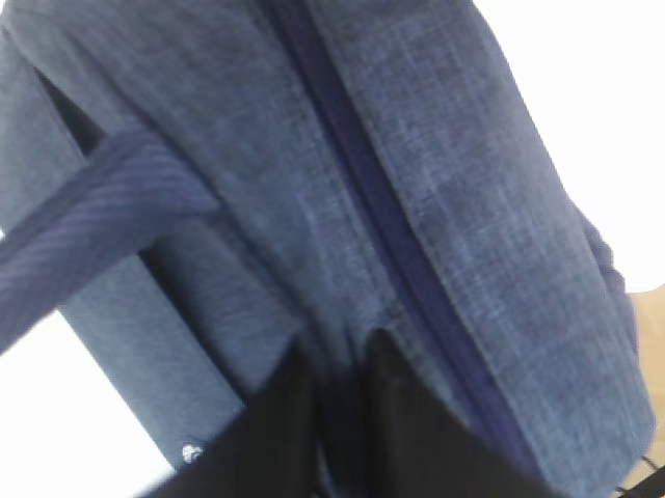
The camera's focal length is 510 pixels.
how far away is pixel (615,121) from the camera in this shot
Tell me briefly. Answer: From where the picture was taken, pixel (615,121) is about 15.7 in away.
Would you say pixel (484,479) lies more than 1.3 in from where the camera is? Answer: yes
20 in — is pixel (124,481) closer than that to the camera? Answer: yes
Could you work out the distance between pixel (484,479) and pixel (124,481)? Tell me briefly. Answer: A string stretched from pixel (484,479) to pixel (124,481) would measure 10.2 in.
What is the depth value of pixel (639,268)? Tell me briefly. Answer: Measured from the camera, pixel (639,268) is 16.3 in away.
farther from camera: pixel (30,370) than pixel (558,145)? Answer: no
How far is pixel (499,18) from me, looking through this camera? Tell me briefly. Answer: Pixel (499,18) appears at a camera distance of 14.1 in.
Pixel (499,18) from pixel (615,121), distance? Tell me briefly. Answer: From pixel (499,18) to pixel (615,121) it is 5.0 in.
